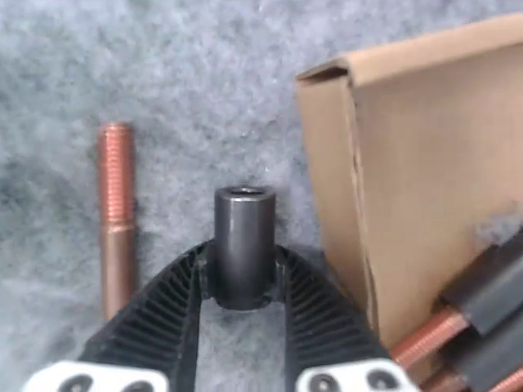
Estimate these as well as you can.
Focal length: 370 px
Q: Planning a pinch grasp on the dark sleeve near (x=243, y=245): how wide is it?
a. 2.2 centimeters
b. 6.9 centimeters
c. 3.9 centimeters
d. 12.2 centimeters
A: a. 2.2 centimeters
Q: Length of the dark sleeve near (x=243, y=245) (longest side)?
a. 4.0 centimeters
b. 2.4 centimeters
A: a. 4.0 centimeters
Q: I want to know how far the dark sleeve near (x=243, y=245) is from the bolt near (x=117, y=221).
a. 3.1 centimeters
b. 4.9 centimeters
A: b. 4.9 centimeters
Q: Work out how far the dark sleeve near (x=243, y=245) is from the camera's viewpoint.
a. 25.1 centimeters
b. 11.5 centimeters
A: b. 11.5 centimeters
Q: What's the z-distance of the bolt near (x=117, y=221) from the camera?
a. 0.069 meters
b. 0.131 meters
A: b. 0.131 meters
